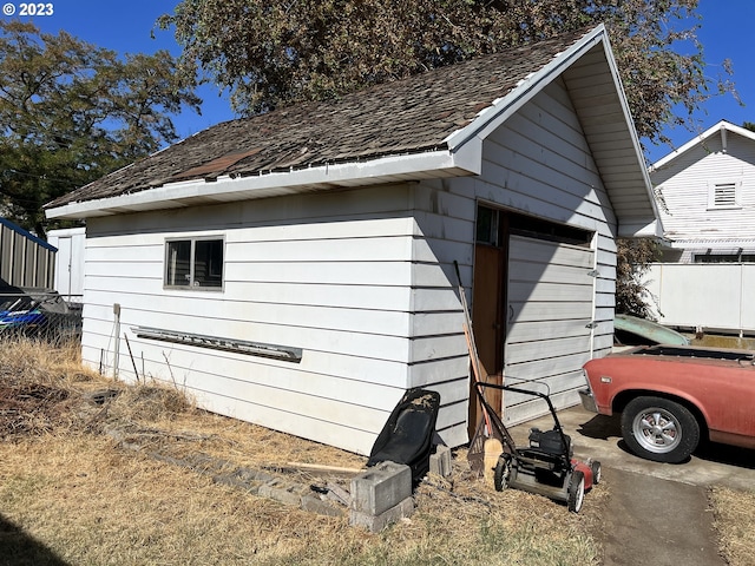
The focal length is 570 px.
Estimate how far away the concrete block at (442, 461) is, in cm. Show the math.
Edge pixels: (441, 444), (441, 476)
True size ≈ 28.2 cm
Size in pixels = 476 - 444 = 32 px
Distance = focal length × true size / size in pixels = 570 × 28.2 / 32 = 502.3 cm
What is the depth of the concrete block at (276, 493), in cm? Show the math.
Edge pixels: (258, 488), (301, 503)
True size ≈ 35.6 cm
Size in pixels = √((301 - 258)² + (503 - 488)²) = 46 px
Distance = focal length × true size / size in pixels = 570 × 35.6 / 46 = 441.1 cm
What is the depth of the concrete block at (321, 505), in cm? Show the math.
Edge pixels: (300, 500), (343, 516)
True size ≈ 33.9 cm
Size in pixels = √((343 - 300)² + (516 - 500)²) = 46 px
Distance = focal length × true size / size in pixels = 570 × 33.9 / 46 = 420.1 cm
